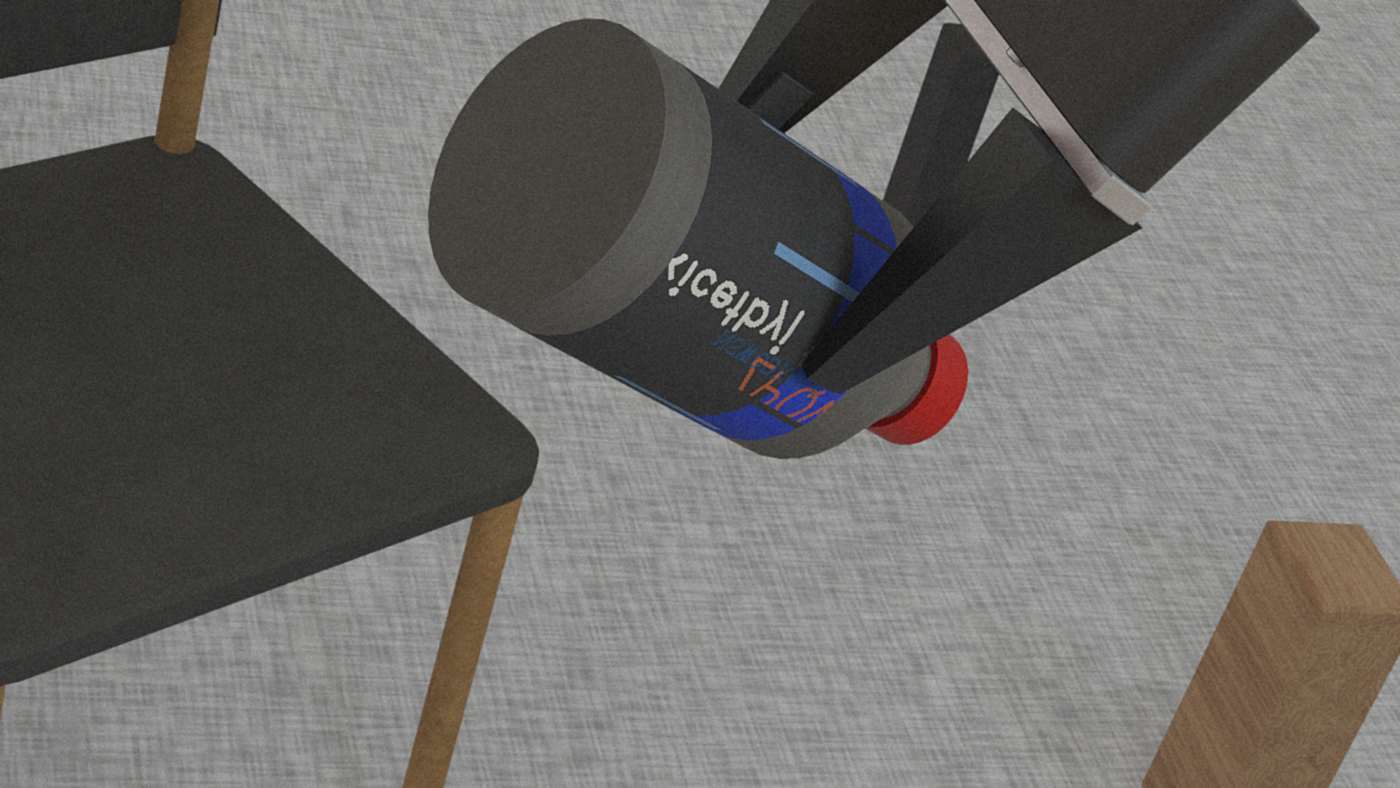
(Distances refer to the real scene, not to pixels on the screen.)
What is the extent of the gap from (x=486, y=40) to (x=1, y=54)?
138.7 centimetres

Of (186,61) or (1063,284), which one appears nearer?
(186,61)

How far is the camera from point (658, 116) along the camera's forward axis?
0.539m

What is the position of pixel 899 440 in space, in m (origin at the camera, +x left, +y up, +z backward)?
(-0.048, -0.011, -0.647)

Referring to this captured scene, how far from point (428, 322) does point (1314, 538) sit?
2.979 ft

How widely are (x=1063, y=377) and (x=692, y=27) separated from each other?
0.719 m

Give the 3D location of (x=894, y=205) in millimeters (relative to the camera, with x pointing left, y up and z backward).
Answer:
(-193, 187, -2680)

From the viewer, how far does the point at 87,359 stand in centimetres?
168.0

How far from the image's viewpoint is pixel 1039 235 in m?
0.556

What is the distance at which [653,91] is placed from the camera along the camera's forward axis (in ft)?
1.781

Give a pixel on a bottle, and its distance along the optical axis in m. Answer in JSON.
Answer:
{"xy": [673, 243], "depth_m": 0.543}

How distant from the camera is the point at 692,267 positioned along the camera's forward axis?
54.9 cm

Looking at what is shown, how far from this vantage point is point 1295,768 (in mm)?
2185

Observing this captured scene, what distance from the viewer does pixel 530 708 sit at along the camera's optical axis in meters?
2.213

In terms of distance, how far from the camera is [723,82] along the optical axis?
0.619 meters

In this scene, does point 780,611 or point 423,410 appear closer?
point 423,410

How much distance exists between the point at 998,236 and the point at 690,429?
6.680 feet

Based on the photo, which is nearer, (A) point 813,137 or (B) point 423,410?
(B) point 423,410
